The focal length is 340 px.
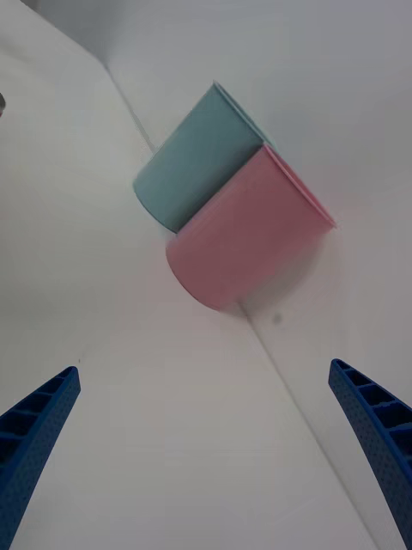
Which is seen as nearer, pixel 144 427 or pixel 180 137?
pixel 144 427

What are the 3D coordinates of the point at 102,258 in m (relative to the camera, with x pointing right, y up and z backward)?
(-0.124, 0.024, -0.418)

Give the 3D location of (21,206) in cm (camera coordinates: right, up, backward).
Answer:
(-19.9, 7.8, -36.9)

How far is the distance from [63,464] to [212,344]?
26.9 centimetres

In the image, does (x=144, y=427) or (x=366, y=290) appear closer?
(x=144, y=427)

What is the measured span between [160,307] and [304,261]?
0.893 feet

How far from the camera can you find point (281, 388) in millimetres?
545

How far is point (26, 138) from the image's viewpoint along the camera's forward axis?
45.6cm

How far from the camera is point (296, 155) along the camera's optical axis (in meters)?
0.601

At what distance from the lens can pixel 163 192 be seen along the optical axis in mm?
576

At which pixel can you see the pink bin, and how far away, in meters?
[245,236], 0.469 meters

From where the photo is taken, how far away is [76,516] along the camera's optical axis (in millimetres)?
222

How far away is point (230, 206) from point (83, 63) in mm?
684

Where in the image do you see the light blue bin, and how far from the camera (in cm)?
(188, 168), 54.9 cm

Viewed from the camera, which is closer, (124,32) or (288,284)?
(288,284)

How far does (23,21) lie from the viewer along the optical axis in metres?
0.722

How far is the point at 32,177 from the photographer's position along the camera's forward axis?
413 millimetres

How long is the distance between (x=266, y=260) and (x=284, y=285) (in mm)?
124

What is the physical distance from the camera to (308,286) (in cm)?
56.7
